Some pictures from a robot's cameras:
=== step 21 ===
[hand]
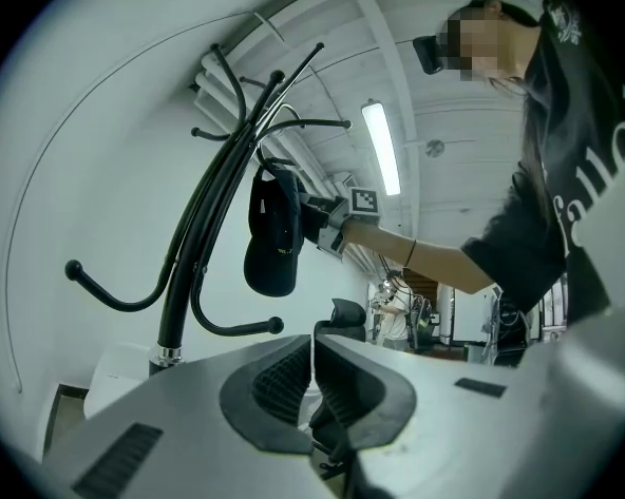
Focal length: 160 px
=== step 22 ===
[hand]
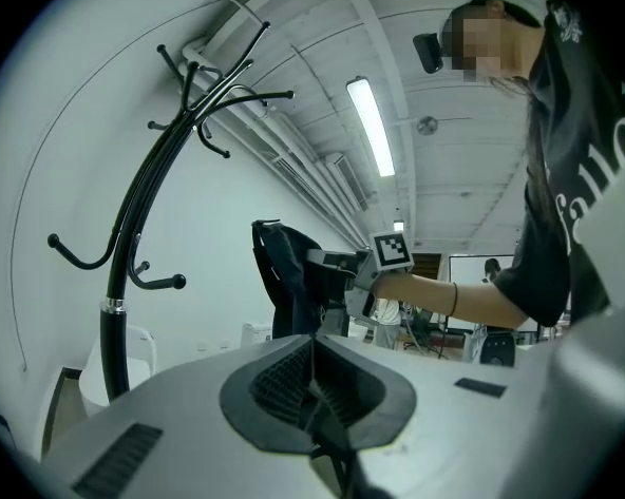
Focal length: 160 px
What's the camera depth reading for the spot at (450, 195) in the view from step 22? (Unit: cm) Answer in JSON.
{"value_cm": 210}
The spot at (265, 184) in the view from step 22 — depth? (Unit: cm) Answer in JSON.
{"value_cm": 188}
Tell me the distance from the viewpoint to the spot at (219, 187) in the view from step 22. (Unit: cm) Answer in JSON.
{"value_cm": 138}
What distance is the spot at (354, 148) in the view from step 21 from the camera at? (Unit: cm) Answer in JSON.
{"value_cm": 173}
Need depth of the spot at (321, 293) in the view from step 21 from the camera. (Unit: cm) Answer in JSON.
{"value_cm": 272}
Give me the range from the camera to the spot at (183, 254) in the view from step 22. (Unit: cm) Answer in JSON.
{"value_cm": 110}
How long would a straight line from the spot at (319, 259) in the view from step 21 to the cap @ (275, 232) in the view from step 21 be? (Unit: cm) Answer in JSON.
{"value_cm": 250}
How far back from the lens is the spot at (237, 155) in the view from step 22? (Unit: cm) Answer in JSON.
{"value_cm": 153}
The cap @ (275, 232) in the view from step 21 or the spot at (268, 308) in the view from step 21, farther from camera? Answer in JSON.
{"value": "spot at (268, 308) in the view from step 21"}
